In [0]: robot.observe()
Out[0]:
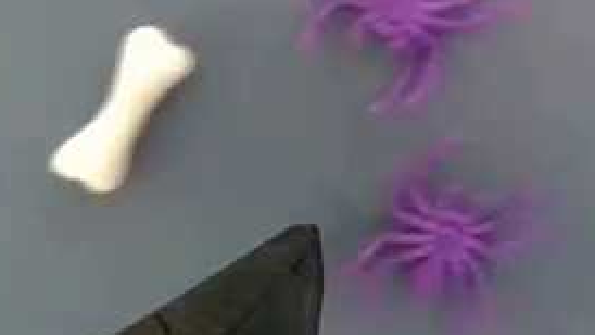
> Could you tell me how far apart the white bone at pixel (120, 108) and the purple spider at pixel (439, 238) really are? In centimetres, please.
5.4
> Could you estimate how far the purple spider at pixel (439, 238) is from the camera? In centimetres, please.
11.6
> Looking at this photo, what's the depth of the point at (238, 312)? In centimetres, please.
7.8
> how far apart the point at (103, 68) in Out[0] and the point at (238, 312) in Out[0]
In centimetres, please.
5.3
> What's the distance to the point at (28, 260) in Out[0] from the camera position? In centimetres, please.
11.9
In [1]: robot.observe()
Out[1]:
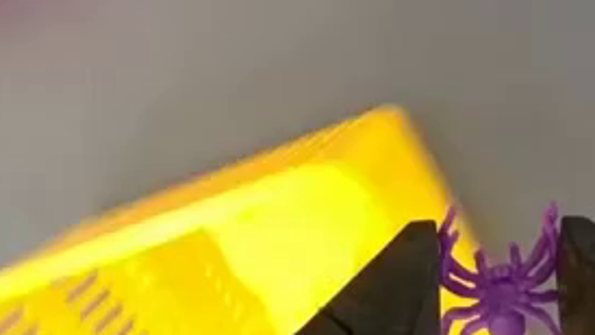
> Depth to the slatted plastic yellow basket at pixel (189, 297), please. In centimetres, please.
25.3
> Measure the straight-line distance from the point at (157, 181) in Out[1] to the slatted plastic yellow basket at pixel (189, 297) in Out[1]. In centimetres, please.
4.3
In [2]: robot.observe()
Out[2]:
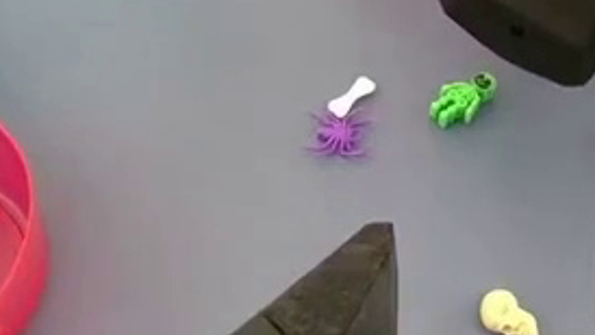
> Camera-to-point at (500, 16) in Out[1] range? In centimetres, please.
16.4
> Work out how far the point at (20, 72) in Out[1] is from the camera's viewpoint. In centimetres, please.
23.8
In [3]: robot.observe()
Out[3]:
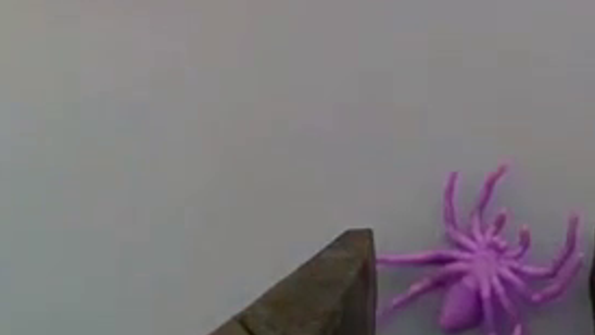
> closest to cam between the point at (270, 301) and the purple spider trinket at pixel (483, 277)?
point at (270, 301)
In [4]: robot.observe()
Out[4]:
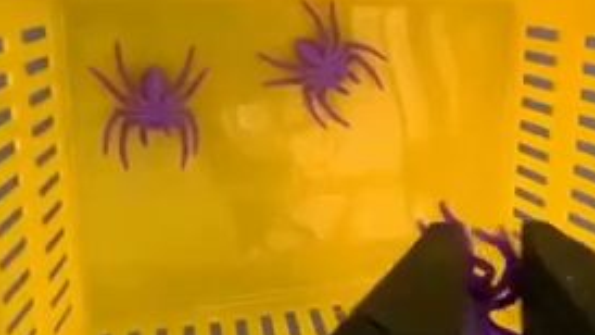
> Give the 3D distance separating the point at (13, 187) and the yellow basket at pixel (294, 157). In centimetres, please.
7.3
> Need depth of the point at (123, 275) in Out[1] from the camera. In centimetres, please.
25.6
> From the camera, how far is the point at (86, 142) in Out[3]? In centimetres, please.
13.5
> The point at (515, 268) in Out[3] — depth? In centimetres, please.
10.5
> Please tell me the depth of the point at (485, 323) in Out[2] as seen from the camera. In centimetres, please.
27.2
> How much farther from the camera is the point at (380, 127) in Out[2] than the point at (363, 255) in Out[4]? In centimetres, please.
11.2
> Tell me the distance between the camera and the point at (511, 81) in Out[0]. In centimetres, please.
11.2
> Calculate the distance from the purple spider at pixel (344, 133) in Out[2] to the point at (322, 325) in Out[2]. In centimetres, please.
25.4
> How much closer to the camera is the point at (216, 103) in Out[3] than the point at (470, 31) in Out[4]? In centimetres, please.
7.3
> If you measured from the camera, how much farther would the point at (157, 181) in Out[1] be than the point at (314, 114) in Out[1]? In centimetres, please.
3.7
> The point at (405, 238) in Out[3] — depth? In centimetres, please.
11.2
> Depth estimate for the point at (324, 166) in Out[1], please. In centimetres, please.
13.6
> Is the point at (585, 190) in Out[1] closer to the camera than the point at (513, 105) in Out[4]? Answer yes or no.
yes
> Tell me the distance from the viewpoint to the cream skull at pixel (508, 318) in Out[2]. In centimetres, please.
26.7
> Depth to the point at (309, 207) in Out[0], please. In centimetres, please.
11.6
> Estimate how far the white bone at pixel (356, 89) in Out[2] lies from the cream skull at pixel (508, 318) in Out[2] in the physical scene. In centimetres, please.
12.8
